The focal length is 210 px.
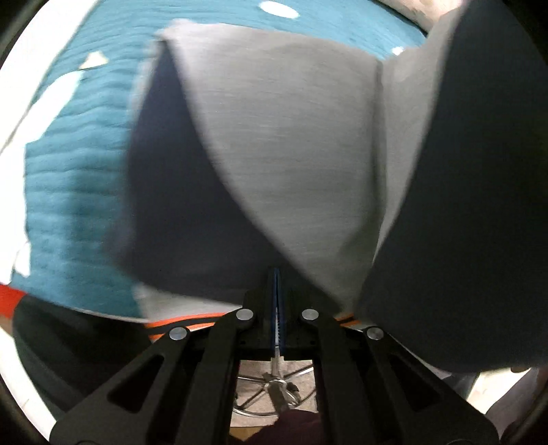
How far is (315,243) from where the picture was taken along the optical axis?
0.145m

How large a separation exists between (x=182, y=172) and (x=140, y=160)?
0.102 feet

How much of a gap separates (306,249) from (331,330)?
7.8 cm

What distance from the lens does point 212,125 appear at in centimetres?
12.2

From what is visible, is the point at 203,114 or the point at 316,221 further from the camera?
the point at 316,221

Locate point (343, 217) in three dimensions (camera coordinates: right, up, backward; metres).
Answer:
(0.052, 0.002, -0.151)

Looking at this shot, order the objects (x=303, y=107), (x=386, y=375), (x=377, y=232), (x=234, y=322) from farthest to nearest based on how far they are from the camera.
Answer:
(x=377, y=232)
(x=303, y=107)
(x=234, y=322)
(x=386, y=375)

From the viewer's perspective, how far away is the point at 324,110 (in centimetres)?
14.0

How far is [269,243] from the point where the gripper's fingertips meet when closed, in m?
0.020

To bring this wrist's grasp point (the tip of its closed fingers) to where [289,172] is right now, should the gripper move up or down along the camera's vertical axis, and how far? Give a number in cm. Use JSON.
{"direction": "up", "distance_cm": 6.7}

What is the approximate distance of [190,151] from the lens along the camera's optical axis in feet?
0.391

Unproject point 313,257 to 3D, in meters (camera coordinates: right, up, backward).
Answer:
(0.028, -0.026, -0.145)

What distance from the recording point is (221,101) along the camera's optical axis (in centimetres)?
12.1

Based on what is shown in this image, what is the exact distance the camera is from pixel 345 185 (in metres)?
0.150

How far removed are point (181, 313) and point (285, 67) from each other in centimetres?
18.9

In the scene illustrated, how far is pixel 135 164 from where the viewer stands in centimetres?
11.0

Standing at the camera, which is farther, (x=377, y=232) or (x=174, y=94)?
(x=377, y=232)

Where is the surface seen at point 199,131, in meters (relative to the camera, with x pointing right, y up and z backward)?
(-0.047, 0.057, -0.120)

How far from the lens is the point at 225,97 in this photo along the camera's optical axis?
0.121 meters

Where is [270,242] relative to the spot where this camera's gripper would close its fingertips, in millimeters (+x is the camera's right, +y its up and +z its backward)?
(-2, 21, -5)

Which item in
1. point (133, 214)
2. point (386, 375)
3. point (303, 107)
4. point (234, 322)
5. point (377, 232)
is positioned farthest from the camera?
point (377, 232)

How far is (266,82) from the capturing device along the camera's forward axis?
0.413 feet

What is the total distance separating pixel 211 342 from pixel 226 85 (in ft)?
0.480

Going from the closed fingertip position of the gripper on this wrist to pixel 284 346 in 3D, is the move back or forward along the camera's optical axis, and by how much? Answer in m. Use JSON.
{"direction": "back", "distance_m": 0.063}

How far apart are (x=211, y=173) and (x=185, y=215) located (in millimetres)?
31

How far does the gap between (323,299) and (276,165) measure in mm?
102

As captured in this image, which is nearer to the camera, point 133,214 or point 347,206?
point 133,214
